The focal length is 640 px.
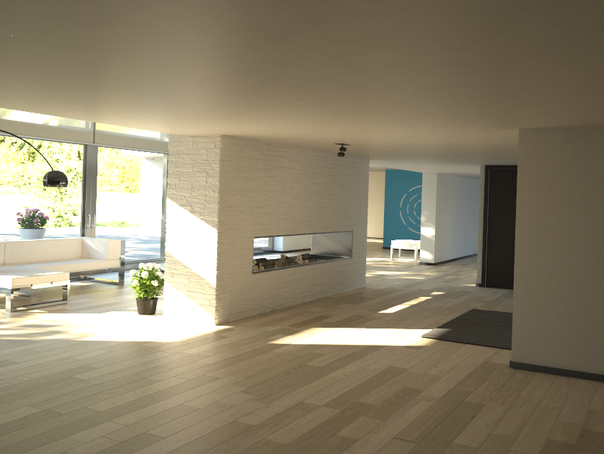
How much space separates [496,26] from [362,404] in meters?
2.75

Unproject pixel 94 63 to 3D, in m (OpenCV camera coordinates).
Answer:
(-1.01, -0.80, 3.09)

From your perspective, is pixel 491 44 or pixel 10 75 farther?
pixel 10 75

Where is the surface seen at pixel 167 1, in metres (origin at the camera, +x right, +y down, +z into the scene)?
(-0.44, -0.73, 2.04)

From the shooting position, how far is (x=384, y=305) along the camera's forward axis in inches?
320

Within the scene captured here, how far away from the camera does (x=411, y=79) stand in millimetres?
3194

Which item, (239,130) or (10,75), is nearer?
(10,75)

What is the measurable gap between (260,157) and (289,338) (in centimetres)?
214

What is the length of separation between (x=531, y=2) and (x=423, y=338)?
4.71 metres

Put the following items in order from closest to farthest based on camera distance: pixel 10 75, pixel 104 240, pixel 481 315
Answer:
pixel 10 75 → pixel 481 315 → pixel 104 240

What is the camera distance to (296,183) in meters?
7.82

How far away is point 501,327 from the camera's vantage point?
22.4ft

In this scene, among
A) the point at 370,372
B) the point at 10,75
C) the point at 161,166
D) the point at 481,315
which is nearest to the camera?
the point at 10,75

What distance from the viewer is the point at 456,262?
47.0 feet

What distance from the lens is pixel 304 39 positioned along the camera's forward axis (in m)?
2.46

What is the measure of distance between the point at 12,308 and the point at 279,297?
2920 mm

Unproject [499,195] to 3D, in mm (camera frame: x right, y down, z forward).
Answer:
(3139, -500, 9999)

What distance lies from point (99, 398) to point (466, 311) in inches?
195

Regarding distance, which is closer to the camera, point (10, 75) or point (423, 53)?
point (423, 53)

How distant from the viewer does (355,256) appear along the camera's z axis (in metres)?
9.41

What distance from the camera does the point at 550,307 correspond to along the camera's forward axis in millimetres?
5034

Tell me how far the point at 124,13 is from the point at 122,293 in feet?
22.0

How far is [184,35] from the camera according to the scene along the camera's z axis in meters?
2.47
